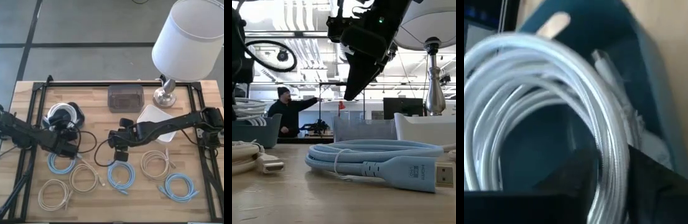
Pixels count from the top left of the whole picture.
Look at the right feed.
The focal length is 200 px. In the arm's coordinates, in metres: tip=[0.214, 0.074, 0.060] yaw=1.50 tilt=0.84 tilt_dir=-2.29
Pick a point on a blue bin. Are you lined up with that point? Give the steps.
Blue bin: at (634, 74)
Going straight down, the gripper lands at: (645, 146)
Error right in the image ≈ -0.016 m
Error up in the image ≈ 0.060 m
Image right, in the arm's axes = (cos(yaw), sin(yaw)) = (cos(1.50), sin(1.50)) = (0.071, 0.997)
Image up, in the arm's axes = (-sin(yaw), cos(yaw)) = (-0.997, 0.071)
Move = error right × image right + error up × image up = -0.016 × (0.071, 0.997) + 0.060 × (-0.997, 0.071) = (-0.061, -0.012) m
New position = tip + move = (0.214, 0.074) + (-0.061, -0.012) = (0.153, 0.062) m
Length of the move = √((-0.061)² + (-0.012)²) = 0.062 m
Lined up (within 0.02 m)? 0.062 ≥ 0.02, so no
